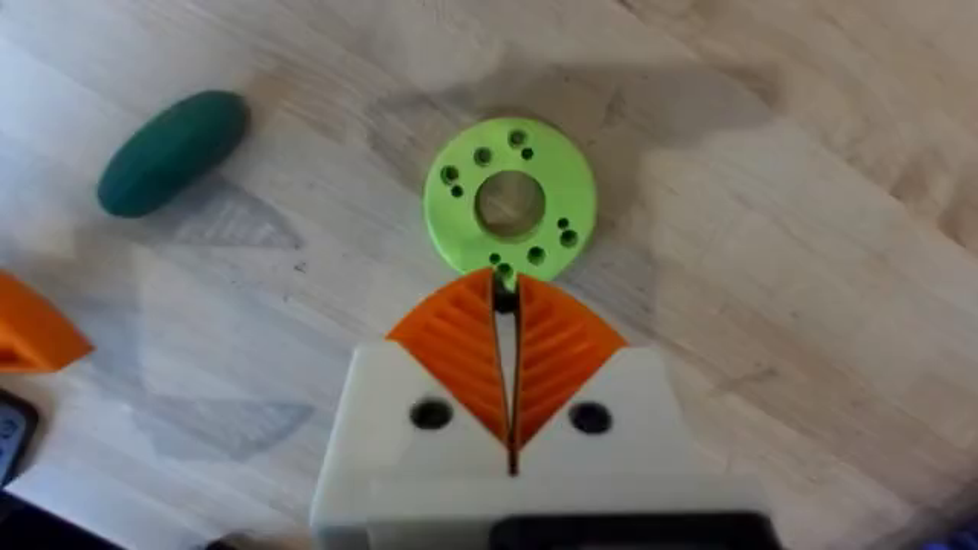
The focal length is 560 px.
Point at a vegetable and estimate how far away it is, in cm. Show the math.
Position in the image: (173, 152)
Endpoints: (101, 203), (243, 98)
Span in the image = √((243 - 101)² + (203 - 98)²) = 177 px
Actual span ≈ 8.8 cm
Depth = focal length × actual span / span in the image = 560 × 8.8 / 177 = 27.8 cm
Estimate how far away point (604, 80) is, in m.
0.289
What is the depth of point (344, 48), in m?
0.284
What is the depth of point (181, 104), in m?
0.270
